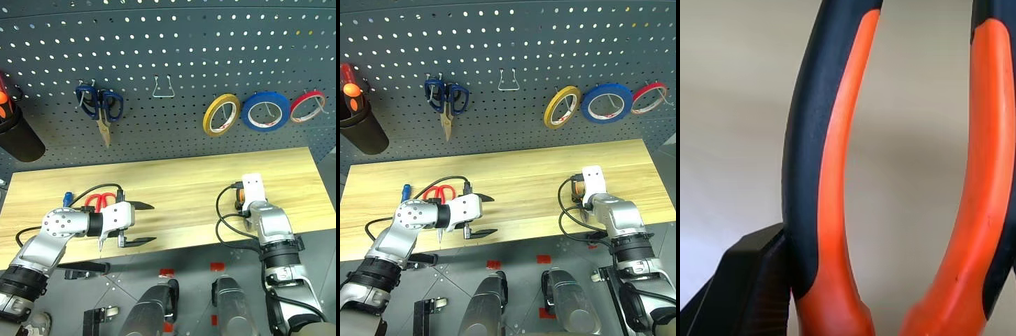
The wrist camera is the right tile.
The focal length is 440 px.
### I'd like the distance from the camera to the orange-and-black pliers at (834, 152).
8.1 cm

### What's the as-the-crow-flies distance from the orange-and-black pliers at (834, 152) to the point at (735, 279)?
2.8 cm

### Tell me the distance between the point at (792, 216) and the point at (796, 101).
2.2 cm

### Can you measure the point at (756, 325) to the point at (1013, 157)?
5.5 cm

### Let me know the depth of the point at (796, 101).
8.2 cm

### How far off is the point at (1013, 157) from whoever took this picture?
8.1 cm

